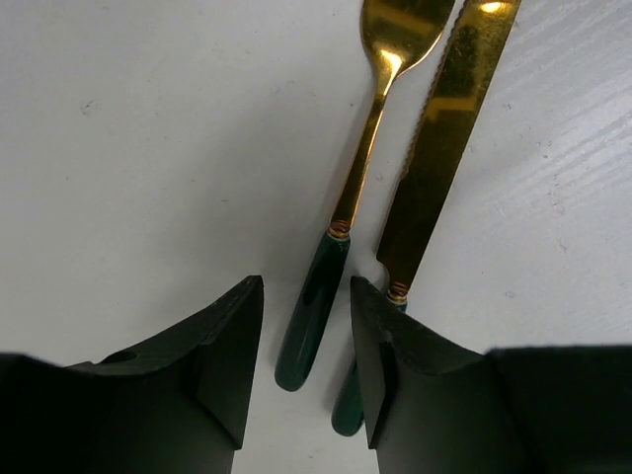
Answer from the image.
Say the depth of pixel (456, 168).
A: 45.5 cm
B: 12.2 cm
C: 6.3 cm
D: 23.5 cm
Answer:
B
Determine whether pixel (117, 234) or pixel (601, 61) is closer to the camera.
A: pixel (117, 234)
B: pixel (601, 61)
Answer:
B
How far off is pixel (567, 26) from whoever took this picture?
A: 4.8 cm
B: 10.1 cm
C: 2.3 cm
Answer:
B
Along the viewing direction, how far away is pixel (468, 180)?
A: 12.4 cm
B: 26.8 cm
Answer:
A
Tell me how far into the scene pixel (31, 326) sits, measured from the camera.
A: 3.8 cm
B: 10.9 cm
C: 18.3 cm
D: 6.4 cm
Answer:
C
